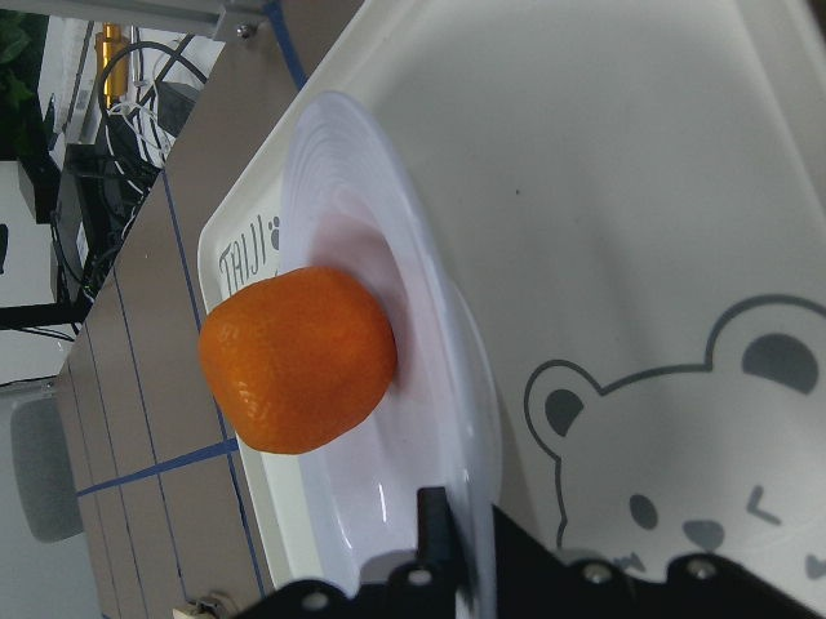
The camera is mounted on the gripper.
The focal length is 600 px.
The orange is on the left or the right of the end effector?
=> Left
The white round plate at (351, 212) is on the left or the right of the end effector?
=> Left
What's the camera depth reading for the white round plate?
=> 222 millimetres
How far to go forward till I'm level with the orange?
=> 49 millimetres
How far do you have to raise or lower the gripper, in its own frame, to point straight at the orange?
=> Up 40 millimetres
Before grasping, in my camera's picture, do I need to go up or down to point straight at the white round plate?
=> Up
